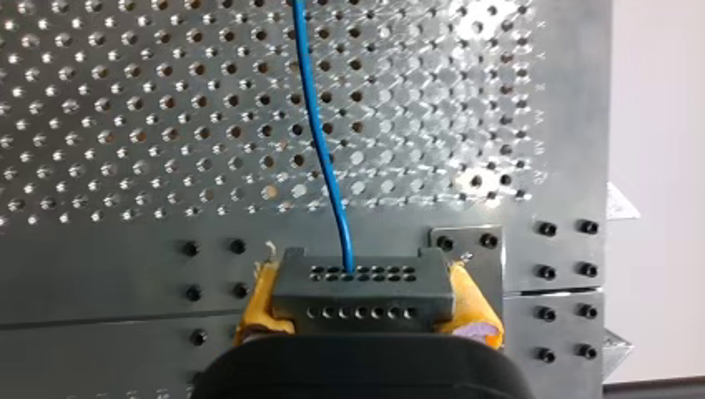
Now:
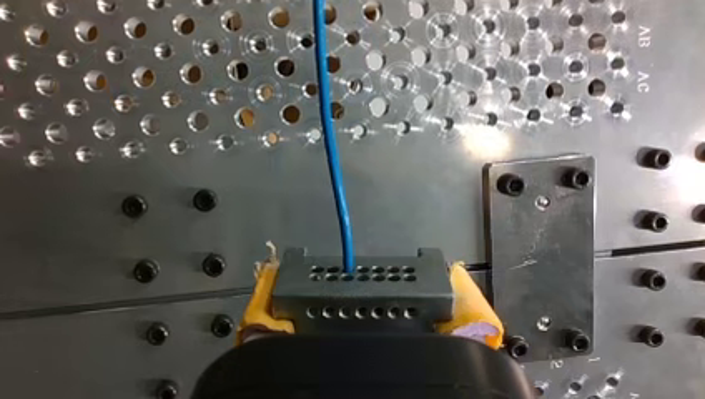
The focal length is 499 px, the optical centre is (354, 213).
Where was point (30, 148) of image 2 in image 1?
[125, 208]
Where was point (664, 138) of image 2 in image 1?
[552, 215]
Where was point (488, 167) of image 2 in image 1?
[430, 230]
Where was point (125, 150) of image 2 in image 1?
[188, 211]
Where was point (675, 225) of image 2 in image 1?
[562, 276]
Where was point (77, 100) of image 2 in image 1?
[159, 177]
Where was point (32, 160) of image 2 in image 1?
[125, 216]
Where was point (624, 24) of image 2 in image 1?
[524, 139]
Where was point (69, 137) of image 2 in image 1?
[151, 201]
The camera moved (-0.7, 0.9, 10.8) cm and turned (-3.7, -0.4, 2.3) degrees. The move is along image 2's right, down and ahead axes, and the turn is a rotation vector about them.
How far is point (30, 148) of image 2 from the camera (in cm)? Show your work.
Same point in image 1: (125, 208)
Lens distortion: small
Without the rotation = (125, 208) rotated by (3.7, 0.4, -2.3) degrees = (128, 185)
Parallax in x = 128 - 30 = 98 px
Pixels from centre = 128 - 354 = -226 px
Depth = (focal length × move right - pixels from centre × move ahead) / parallax = (499 × (-0.7) - (-226) × 10.8) / 98 = (-349.3 - (-2440.8)) / 98 = 2091.5 / 98 = 21.3 cm
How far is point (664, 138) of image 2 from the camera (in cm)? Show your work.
Same point in image 1: (552, 215)
Lens distortion: small
Without the rotation = (552, 215) rotated by (3.7, 0.4, -2.3) degrees = (556, 175)
Parallax in x = 556 - 664 = -108 px
Pixels from centre = 556 - 354 = 202 px
Depth = (focal length × move right - pixels from centre × move ahead) / parallax = (499 × (-0.7) - 202 × 10.8) / (-108) = (-349.3 - 2181.6) / (-108) = -2530.9 / (-108) = 23.4 cm
